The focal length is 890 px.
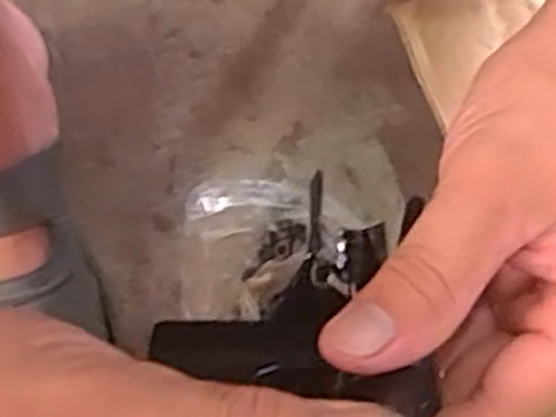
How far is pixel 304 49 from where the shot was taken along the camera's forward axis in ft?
1.976

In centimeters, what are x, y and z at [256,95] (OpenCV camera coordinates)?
(-1.0, -7.1, 59.2)

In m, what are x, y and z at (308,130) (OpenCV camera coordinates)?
(0.022, -0.049, 0.577)

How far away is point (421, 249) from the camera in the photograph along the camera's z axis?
22.6cm

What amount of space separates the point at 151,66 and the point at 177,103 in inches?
1.34

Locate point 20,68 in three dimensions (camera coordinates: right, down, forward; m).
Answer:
(-0.137, -0.076, 0.543)

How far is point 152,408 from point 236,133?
394 mm

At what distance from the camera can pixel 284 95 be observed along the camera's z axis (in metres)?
0.590

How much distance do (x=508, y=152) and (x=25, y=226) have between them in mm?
352

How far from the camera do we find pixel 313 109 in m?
0.582

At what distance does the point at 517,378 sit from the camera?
0.233 metres

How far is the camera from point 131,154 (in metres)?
0.605

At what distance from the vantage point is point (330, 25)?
23.88 inches

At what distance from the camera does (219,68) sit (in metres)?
0.606

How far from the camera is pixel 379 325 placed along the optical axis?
219 millimetres
